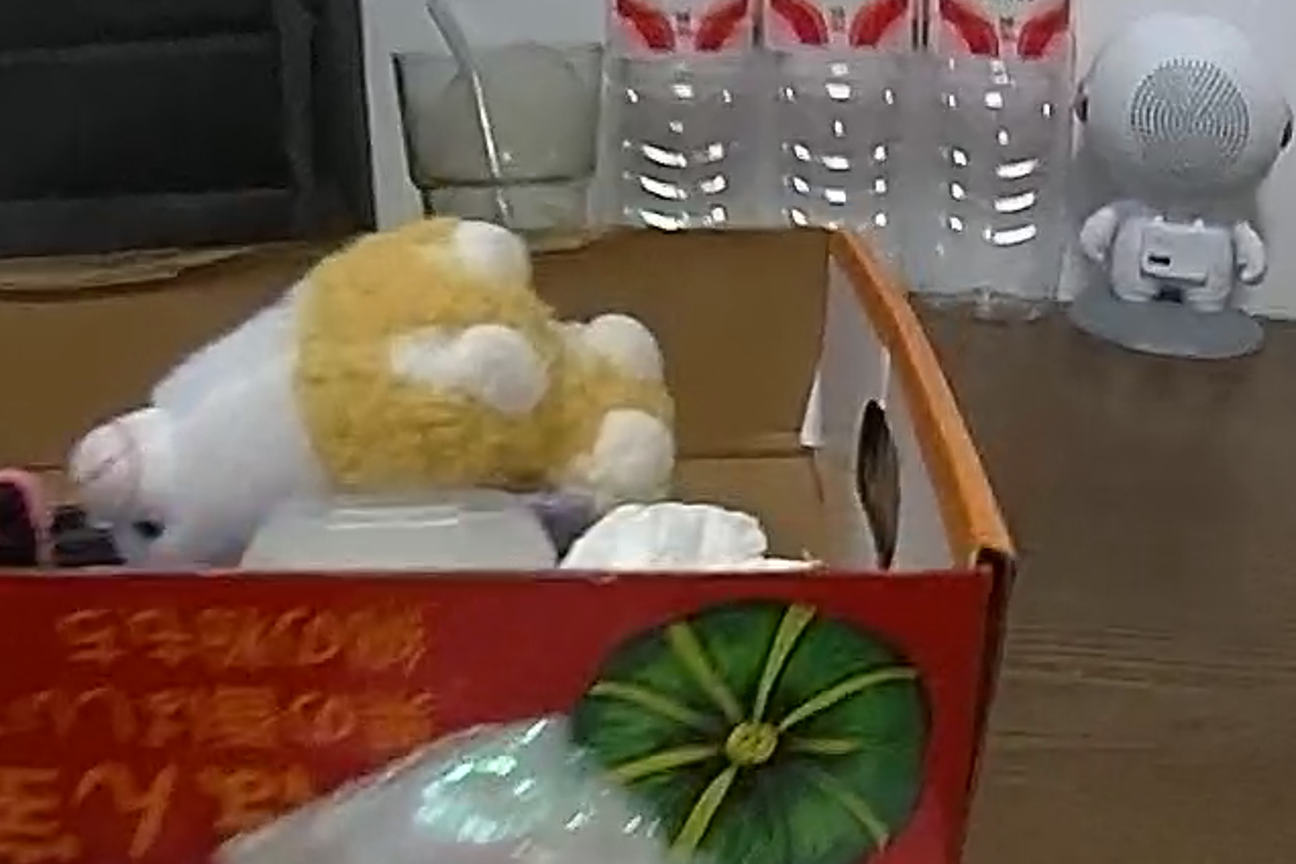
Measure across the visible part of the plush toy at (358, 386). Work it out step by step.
Physical size ≈ 13.1 cm
Edges: (108, 422), (657, 345)
Size in pixels = sqrt((657 - 108)^2 + (422 - 345)^2) = 554 px
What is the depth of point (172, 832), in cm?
25.3
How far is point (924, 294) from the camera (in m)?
0.61
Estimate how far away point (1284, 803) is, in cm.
28.4
